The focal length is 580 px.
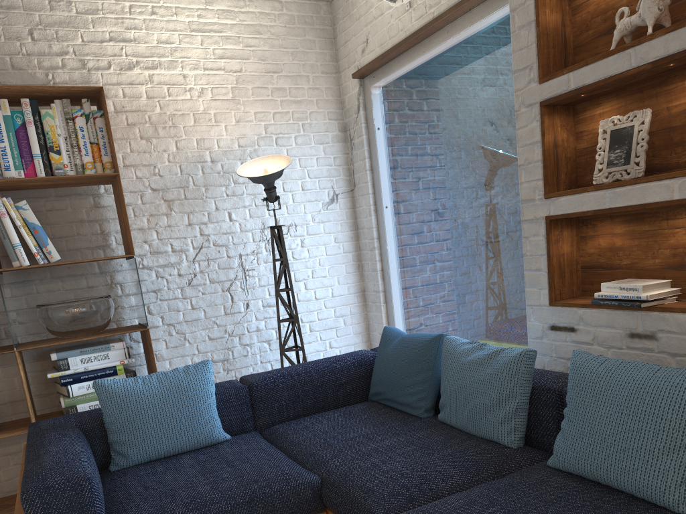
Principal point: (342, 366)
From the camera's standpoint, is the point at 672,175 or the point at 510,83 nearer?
the point at 672,175

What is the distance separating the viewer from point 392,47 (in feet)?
10.9

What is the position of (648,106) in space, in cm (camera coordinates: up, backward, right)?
(93, -210, 110)

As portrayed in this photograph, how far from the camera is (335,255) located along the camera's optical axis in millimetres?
4129

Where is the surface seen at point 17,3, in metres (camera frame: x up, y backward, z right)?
(1.93, -3.11, -1.73)

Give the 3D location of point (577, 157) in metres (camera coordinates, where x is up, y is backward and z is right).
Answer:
(0.86, -2.40, 0.97)

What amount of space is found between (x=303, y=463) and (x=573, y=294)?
1.36 meters

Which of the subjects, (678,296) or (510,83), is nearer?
(678,296)

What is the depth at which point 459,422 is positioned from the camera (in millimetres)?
2463

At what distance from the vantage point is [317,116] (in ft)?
12.9

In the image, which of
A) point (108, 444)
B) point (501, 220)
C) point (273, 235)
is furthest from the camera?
point (273, 235)

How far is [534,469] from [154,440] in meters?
1.58

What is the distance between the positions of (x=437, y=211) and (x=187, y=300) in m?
1.64

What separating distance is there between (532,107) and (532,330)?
920 mm

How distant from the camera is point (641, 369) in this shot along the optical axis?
1.75 meters

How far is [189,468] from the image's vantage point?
7.99ft

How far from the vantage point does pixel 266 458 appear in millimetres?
2450

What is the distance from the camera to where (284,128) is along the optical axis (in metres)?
3.84

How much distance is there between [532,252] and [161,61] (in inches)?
98.3

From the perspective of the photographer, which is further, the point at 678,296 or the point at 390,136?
the point at 390,136

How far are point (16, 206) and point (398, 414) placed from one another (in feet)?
7.13

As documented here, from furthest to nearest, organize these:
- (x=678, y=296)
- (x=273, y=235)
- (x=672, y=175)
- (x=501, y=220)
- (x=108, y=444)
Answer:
(x=273, y=235), (x=501, y=220), (x=108, y=444), (x=678, y=296), (x=672, y=175)

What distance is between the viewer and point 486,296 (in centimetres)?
323
